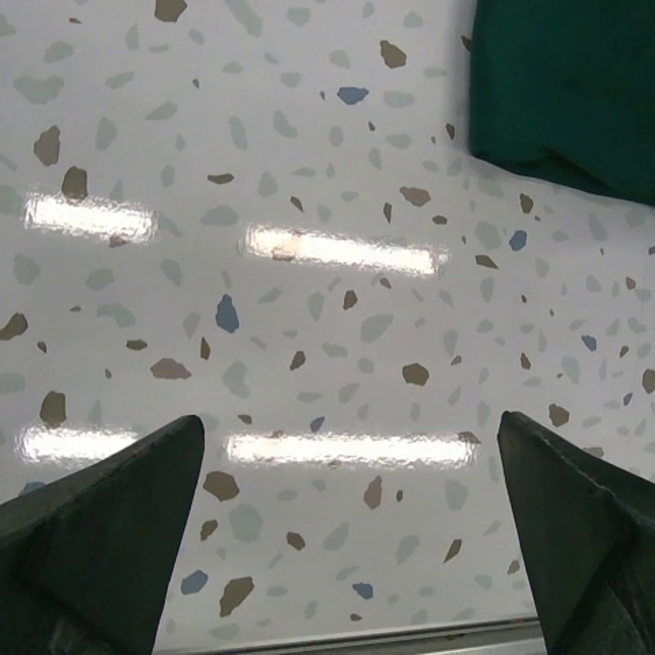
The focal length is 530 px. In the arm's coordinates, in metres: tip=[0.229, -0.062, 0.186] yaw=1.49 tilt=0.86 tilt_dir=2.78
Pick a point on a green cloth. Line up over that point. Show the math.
Green cloth: pixel (620, 98)
Spot straight below the gripper: (273, 366)
Gap right in the picture ≈ 0.226 m
Gap up in the picture ≈ 0.178 m
Picture right, in the arm's axes = (cos(yaw), sin(yaw)) = (cos(1.49), sin(1.49)) = (0.081, 0.997)
Picture up, in the arm's axes = (-sin(yaw), cos(yaw)) = (-0.997, 0.081)
Move = gap right * picture right + gap up * picture up = 0.226 * (0.081, 0.997) + 0.178 * (-0.997, 0.081) = (-0.159, 0.240) m
New position = tip + move = (0.229, -0.062) + (-0.159, 0.240) = (0.070, 0.178) m
Length of the move = sqrt((-0.159)^2 + 0.240^2) = 0.288 m
Lined up before the move (within 0.02 m)? 0.288 >= 0.02, so no
